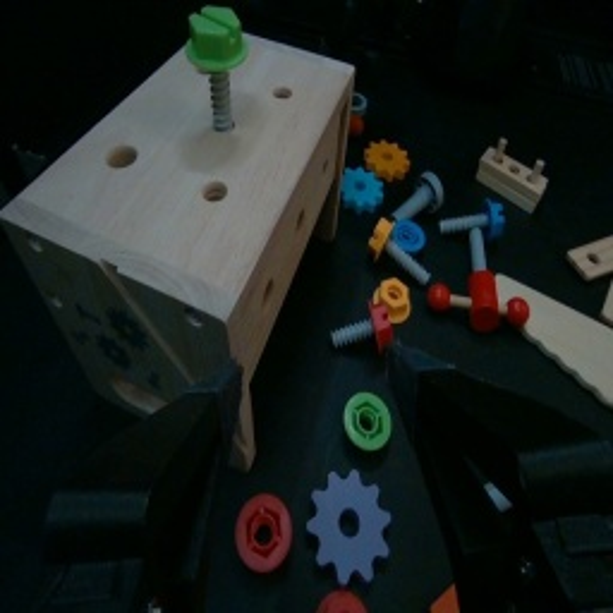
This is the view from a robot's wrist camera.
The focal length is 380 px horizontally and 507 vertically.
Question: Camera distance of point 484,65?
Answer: Its depth is about 35.4 centimetres.

